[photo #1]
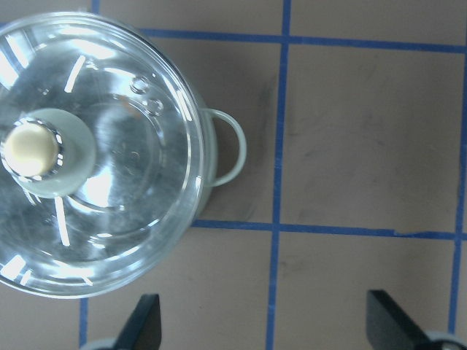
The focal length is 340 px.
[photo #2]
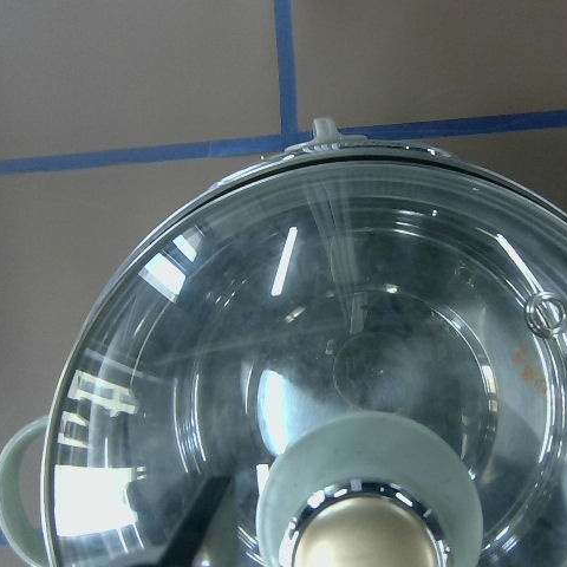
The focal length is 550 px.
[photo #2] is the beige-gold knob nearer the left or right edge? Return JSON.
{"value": "right"}

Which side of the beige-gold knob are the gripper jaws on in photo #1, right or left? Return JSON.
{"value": "right"}

